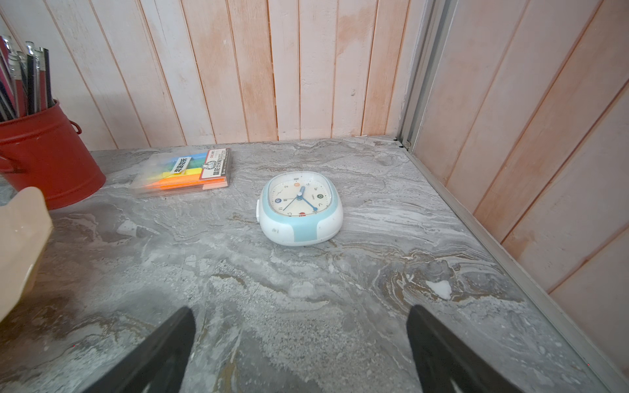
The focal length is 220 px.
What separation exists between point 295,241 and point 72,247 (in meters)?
0.263

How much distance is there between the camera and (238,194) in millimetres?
321

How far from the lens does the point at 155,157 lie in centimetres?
38.4

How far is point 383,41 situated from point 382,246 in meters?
0.361

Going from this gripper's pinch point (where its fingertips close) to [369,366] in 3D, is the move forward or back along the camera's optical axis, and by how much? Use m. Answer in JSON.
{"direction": "forward", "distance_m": 0.068}

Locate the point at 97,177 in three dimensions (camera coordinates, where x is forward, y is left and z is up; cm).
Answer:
(34.2, 31.4, 2.2)

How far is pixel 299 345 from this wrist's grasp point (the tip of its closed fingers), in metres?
0.102

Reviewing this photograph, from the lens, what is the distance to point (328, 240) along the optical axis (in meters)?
0.251

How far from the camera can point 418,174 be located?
34.5cm

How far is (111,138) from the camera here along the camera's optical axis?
464mm

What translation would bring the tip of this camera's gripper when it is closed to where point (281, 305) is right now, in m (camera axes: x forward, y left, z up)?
(0.104, 0.014, -0.045)

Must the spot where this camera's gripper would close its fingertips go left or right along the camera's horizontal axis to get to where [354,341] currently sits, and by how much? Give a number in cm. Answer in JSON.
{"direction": "right", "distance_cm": 4.6}

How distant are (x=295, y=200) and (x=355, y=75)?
0.308 metres

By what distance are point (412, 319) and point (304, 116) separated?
426 mm

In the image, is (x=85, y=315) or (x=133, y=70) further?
(x=133, y=70)

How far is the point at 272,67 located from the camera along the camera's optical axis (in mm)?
415

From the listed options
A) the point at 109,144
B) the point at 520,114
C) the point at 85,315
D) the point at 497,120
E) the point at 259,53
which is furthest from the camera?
the point at 109,144

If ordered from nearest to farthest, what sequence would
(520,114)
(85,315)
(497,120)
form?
(85,315)
(520,114)
(497,120)

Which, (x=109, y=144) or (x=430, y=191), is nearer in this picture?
(x=430, y=191)

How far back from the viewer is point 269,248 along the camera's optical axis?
24.7 centimetres

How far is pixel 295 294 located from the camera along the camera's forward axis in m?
0.207

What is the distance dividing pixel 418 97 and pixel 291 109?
25.3 centimetres

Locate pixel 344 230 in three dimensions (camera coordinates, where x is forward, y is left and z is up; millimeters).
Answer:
(262, -55, -43)

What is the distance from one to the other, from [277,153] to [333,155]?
0.339 feet

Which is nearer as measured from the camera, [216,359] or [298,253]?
[216,359]

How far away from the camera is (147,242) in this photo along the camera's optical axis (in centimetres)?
25.9

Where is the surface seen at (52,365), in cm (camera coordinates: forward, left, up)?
(16.9, 19.0, -12.6)
